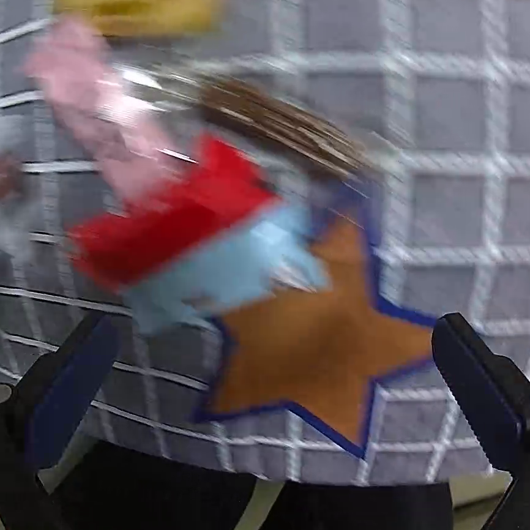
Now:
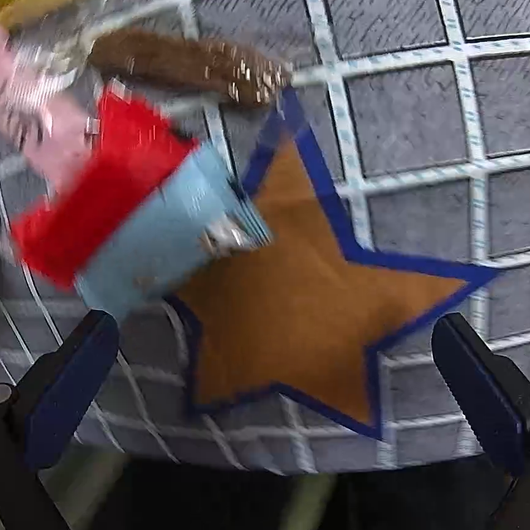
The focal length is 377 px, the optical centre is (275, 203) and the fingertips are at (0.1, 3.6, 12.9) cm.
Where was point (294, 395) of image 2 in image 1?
[299, 412]
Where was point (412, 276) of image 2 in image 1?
[422, 329]
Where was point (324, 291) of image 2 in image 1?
[349, 331]
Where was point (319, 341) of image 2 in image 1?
[334, 370]
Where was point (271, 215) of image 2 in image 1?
[323, 265]
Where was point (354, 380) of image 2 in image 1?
[353, 405]
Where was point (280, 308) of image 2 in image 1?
[308, 340]
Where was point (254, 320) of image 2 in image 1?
[283, 347]
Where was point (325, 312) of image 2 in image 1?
[345, 348]
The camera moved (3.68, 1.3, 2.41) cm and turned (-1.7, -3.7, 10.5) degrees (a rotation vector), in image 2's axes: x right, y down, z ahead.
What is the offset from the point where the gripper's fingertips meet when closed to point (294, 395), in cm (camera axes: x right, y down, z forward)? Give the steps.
Match in image 1: (299, 412)
Lens distortion: too large to triangulate
Depth ≈ 16.2 cm
Right of the camera ≈ 0.9 cm
Down from the camera ≈ 9.1 cm
From the fingertips = (right, down, depth) - fingertips = (0.9, 9.1, 16.2) - (0.1, 3.6, 12.9) = (0.8, 5.5, 3.3) cm
If I closed now, would that point be between the fingertips? no
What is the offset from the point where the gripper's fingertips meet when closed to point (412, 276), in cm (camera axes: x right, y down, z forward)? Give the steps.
Match in image 1: (422, 329)
Lens distortion: too large to triangulate
Depth ≈ 13.2 cm
Right of the camera ≈ 5.1 cm
Down from the camera ≈ 2.7 cm
From the fingertips = (right, down, depth) - fingertips = (5.1, 2.7, 13.2) - (0.1, 3.6, 12.9) = (5.0, -0.9, 0.3) cm
If I closed now, would that point be between the fingertips? maybe
